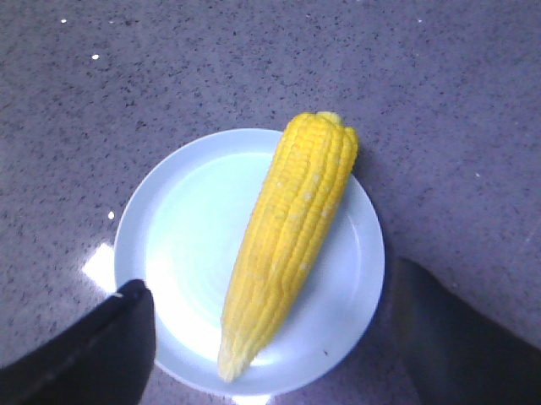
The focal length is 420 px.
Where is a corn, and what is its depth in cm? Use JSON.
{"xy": [305, 183], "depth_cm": 25.1}
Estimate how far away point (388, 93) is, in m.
0.331
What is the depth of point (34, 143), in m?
0.332
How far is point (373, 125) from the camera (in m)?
0.325
